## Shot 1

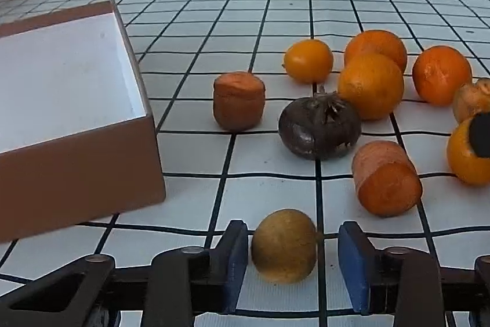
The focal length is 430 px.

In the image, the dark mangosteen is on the right.
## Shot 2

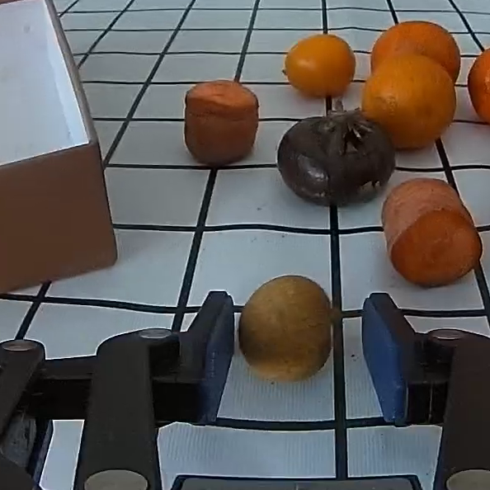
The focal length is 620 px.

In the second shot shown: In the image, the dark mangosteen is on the right.
